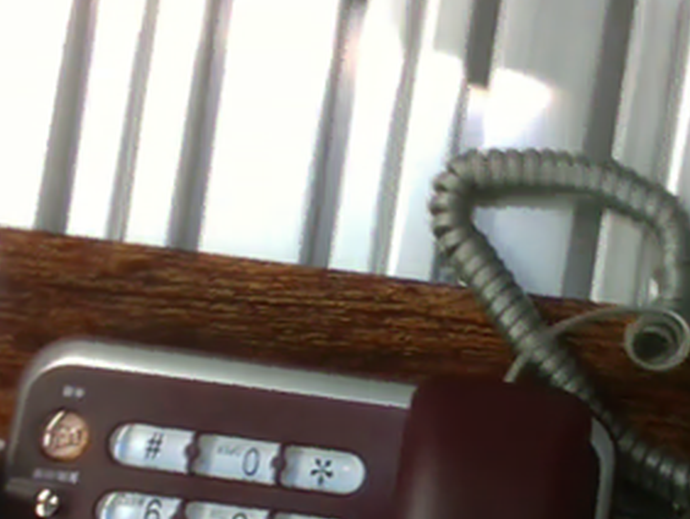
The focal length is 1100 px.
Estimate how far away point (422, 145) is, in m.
0.331
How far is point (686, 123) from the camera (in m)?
0.328
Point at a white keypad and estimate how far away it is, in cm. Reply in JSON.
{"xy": [150, 446], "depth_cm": 29.8}
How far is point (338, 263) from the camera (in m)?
0.330
